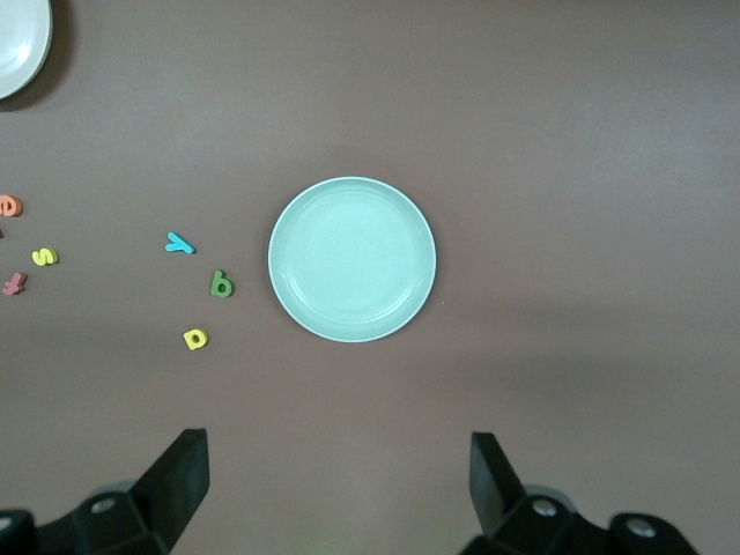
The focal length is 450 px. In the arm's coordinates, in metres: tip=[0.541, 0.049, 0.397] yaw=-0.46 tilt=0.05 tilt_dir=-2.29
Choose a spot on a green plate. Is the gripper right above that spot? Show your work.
Green plate: pixel (353, 259)
Spot straight below the gripper: (365, 274)
Gap right in the picture ≈ -0.015 m
Gap up in the picture ≈ 0.019 m
Picture right, in the arm's axes = (cos(yaw), sin(yaw)) = (cos(-0.46), sin(-0.46)) = (0.896, -0.444)
Picture up, in the arm's axes = (-sin(yaw), cos(yaw)) = (0.444, 0.896)
Move = gap right · picture right + gap up · picture up = -0.015 · (0.896, -0.444) + 0.019 · (0.444, 0.896) = (-0.005, 0.024) m
Goal = tip + move = (0.541, 0.049) + (-0.005, 0.024) = (0.536, 0.073) m
Distance to move = √((-0.005)² + 0.024²) = 0.025 m
Lined up (within 0.02 m)? 0.025 ≥ 0.02, so no
